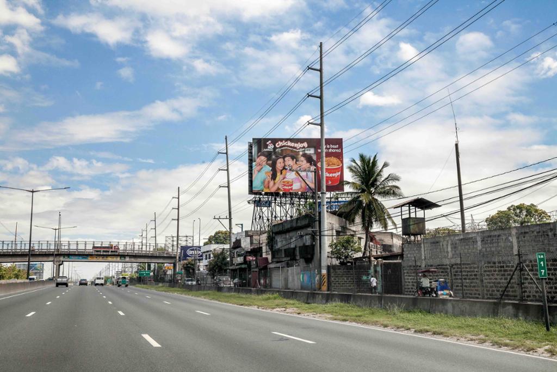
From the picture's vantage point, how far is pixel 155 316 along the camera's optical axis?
19.7 metres

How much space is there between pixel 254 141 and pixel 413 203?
28044 millimetres

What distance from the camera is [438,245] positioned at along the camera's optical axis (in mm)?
30891

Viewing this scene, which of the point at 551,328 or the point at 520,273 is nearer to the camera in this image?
the point at 551,328

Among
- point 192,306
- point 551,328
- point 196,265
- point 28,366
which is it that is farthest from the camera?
point 196,265

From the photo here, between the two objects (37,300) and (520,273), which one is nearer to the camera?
(520,273)

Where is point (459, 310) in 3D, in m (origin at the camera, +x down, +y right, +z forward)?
(4.67, 6.79, 18.94)

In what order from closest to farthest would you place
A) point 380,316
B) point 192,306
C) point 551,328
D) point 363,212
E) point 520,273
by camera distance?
point 551,328 → point 520,273 → point 380,316 → point 192,306 → point 363,212

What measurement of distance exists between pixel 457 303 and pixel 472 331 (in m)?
3.90

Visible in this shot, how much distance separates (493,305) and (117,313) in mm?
14477

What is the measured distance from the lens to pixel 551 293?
22.6m

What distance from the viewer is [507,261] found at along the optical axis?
25297 millimetres

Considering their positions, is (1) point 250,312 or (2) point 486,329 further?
(1) point 250,312

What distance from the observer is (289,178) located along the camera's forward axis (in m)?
61.0

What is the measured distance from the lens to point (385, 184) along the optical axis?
48062mm

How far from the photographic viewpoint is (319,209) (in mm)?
49594

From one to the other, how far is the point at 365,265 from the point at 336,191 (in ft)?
79.8

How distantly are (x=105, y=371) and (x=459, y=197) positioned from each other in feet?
73.7

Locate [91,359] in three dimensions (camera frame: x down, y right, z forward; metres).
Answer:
(3.34, -3.61, 9.73)

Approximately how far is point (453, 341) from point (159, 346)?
7883 millimetres

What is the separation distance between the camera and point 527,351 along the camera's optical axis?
11953 millimetres

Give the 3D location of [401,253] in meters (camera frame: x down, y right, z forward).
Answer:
(5.85, 10.69, 43.78)

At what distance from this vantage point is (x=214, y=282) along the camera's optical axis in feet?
224
